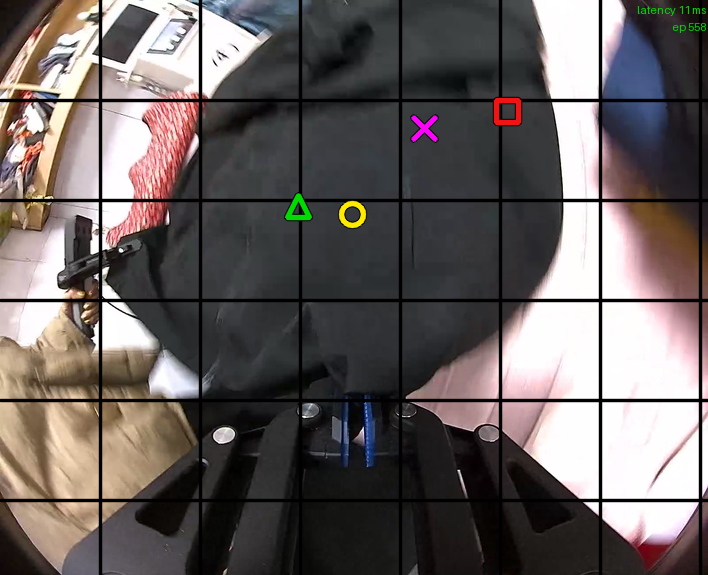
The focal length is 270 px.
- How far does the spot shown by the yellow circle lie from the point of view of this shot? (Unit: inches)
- approx. 8.8 in
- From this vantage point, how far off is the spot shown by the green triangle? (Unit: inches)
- approx. 9.9 in
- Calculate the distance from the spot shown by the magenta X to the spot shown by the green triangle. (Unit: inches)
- approx. 5.5 in
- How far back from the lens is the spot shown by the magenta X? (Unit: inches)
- approx. 8.1 in
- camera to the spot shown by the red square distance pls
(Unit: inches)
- approx. 6.9 in
